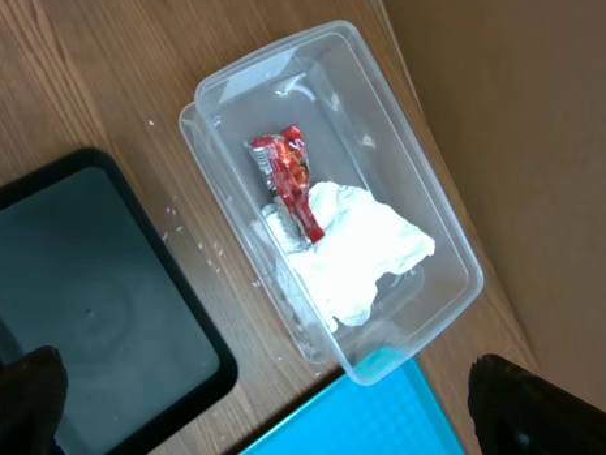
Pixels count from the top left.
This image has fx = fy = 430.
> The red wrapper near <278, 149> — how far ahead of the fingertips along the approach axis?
About 0.387 m
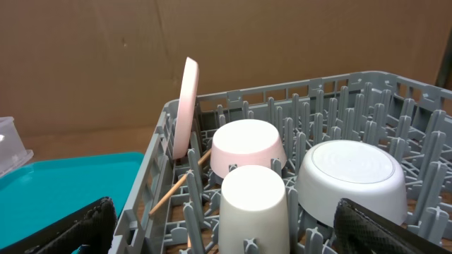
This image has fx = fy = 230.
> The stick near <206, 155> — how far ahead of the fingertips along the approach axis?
About 0.253 m
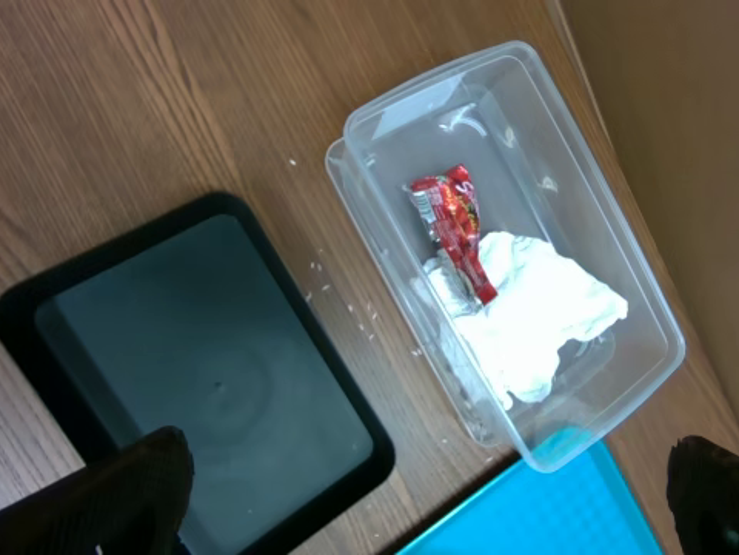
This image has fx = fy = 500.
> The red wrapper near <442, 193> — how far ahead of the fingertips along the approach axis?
About 0.387 m
